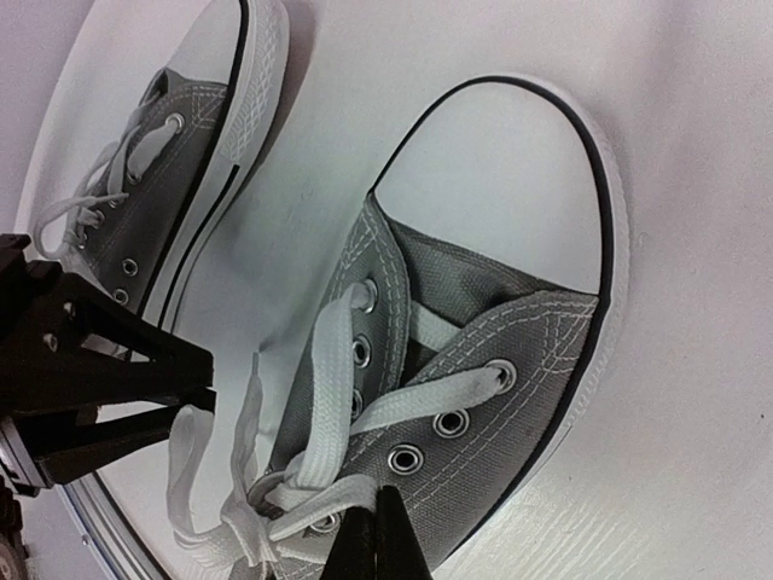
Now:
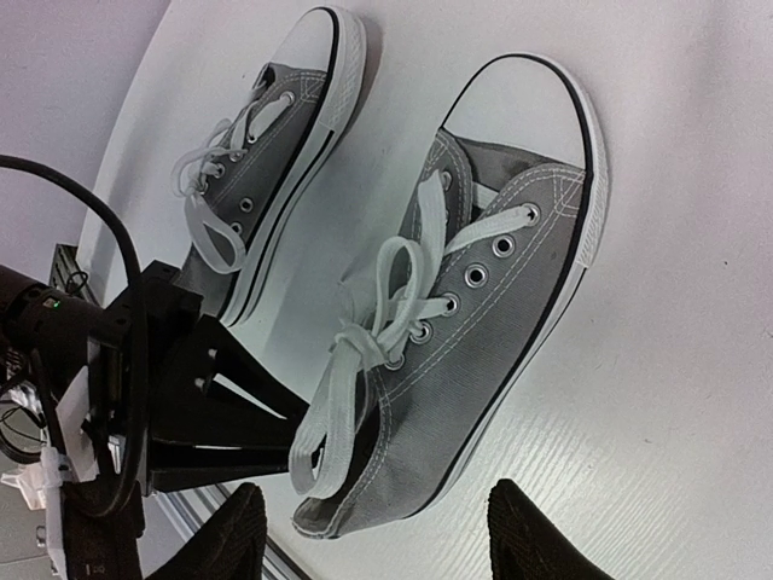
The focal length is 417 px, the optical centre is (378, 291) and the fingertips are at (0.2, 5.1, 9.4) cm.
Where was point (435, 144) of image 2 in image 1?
[359, 224]
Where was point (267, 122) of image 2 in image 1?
[149, 157]
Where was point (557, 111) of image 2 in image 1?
[564, 192]
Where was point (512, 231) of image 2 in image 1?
[467, 406]
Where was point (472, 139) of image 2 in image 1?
[417, 229]
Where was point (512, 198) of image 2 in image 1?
[473, 351]
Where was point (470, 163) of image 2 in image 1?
[409, 273]
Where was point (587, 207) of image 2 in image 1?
[592, 353]
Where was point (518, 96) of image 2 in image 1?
[500, 157]
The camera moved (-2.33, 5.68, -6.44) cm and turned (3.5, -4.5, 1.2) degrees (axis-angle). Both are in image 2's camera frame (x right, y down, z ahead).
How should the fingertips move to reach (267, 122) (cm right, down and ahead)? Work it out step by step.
Same point in image 1: (149, 157)
Lens distortion: too large to triangulate
Depth ≈ 23.9 cm
Right of the camera ≈ -6.9 cm
Down from the camera ≈ -10.5 cm
From the fingertips = (right, down, depth) − fingertips = (-6.9, -10.5, 23.9) − (0.2, 5.1, 9.4) = (-7.1, -15.6, 14.5) cm
Would the fingertips close on that exact spot? no
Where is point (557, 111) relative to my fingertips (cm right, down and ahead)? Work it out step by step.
Same point in image 1: (564, 192)
Lens distortion: too large to triangulate
Depth ≈ 15.6 cm
Right of the camera ≈ 7.7 cm
Down from the camera ≈ -7.7 cm
From the fingertips = (right, down, depth) − fingertips = (7.7, -7.7, 15.6) − (0.2, 5.1, 9.4) = (7.5, -12.8, 6.2) cm
Would the fingertips close on that exact spot? no
